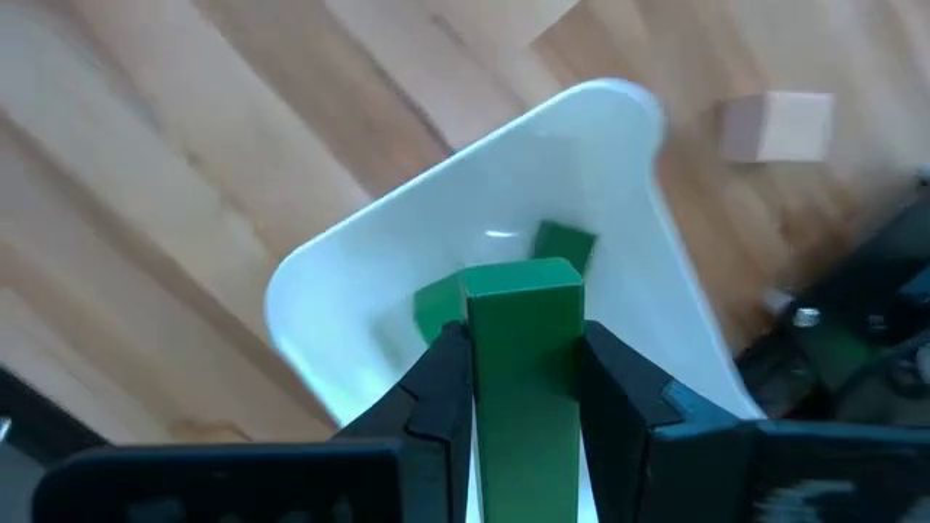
Query: Tap the green block at (563, 241) on its left side, camera view. Does the green block at (563, 241) end up farther or closer, relative to the tan cube at (776, 121)?
Result: closer
Query: Suppose the tan cube at (776, 121) and the green block at (563, 241) switched positions. On which side of the tan cube at (776, 121) would the green block at (563, 241) then be, left or right?
Result: right
